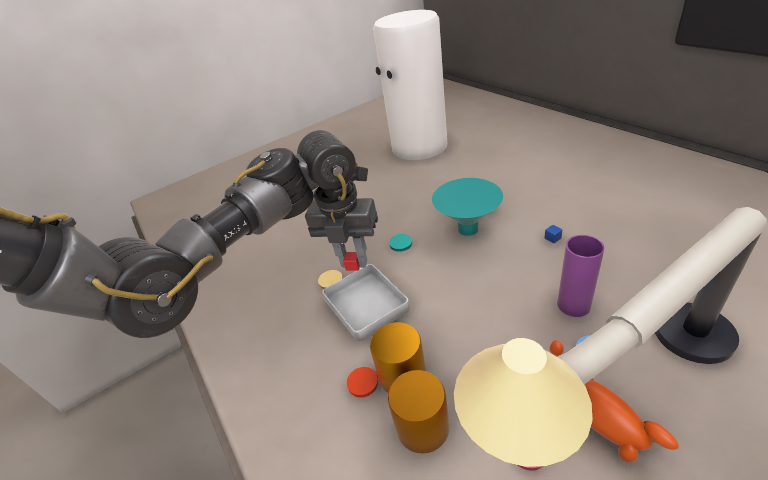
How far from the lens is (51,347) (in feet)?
4.919

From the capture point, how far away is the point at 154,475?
4.566ft

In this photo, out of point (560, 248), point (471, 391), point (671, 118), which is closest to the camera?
point (471, 391)

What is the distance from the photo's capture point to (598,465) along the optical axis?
22.20 inches

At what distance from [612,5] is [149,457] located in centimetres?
194.4

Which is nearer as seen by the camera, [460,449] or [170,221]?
[460,449]

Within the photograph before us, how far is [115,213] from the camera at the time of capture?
55.93 inches

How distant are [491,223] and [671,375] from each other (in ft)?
1.487

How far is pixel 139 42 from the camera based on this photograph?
49.13 inches

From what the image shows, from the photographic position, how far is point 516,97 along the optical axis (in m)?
1.465

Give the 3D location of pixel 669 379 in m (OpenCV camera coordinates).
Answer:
(0.424, 0.207, 0.637)

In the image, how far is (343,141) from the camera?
4.663 feet

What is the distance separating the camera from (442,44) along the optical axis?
167.8 cm

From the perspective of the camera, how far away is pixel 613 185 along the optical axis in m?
1.017

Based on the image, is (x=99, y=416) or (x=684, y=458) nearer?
(x=684, y=458)

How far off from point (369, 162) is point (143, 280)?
0.898 m

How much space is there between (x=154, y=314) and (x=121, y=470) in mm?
1320

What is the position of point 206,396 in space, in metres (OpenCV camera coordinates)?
(-0.330, 0.291, 0.798)

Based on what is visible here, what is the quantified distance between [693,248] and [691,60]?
2.496ft

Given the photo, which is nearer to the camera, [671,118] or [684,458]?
[684,458]

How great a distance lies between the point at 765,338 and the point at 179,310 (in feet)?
2.781

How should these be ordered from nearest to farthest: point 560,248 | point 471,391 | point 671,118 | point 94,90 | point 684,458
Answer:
point 471,391
point 684,458
point 560,248
point 671,118
point 94,90

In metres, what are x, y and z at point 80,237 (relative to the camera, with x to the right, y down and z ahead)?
(-0.295, -0.002, 0.417)
